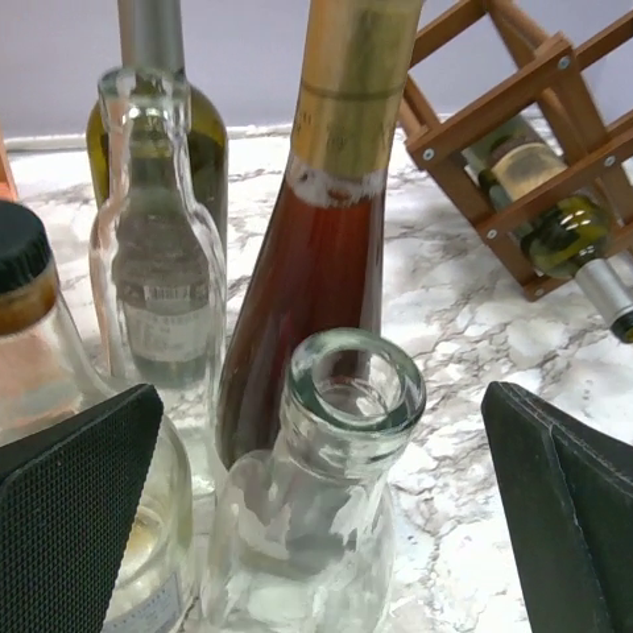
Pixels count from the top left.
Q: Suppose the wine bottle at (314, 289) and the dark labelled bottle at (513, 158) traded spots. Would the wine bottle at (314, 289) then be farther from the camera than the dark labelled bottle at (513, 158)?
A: yes
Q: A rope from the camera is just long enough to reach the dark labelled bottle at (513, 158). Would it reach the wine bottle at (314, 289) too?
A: yes
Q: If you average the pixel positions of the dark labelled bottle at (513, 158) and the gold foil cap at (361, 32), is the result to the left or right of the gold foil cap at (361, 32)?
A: right
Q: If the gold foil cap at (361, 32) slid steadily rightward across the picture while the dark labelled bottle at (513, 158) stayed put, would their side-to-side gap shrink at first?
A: yes
